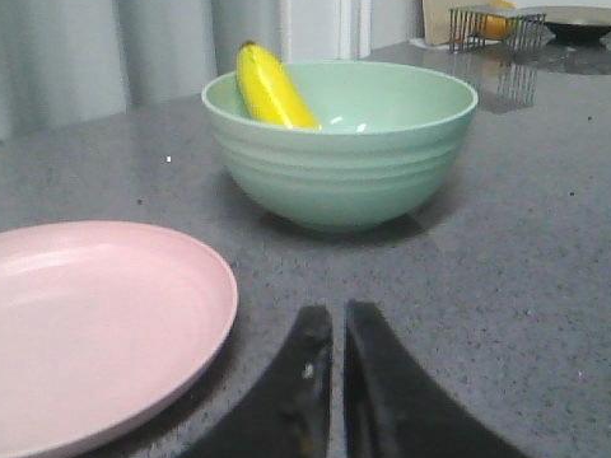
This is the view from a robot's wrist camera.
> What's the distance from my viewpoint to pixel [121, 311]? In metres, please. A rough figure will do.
0.36
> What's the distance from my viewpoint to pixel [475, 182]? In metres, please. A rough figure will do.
0.55
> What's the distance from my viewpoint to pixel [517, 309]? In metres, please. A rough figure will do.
0.37
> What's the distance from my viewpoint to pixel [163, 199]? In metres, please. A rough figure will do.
0.50
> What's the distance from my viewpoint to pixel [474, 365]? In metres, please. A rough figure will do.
0.32
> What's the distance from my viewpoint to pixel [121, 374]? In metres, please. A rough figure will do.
0.31
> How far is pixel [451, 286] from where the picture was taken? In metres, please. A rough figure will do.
0.39
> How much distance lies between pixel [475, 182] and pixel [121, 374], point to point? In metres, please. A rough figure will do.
0.35
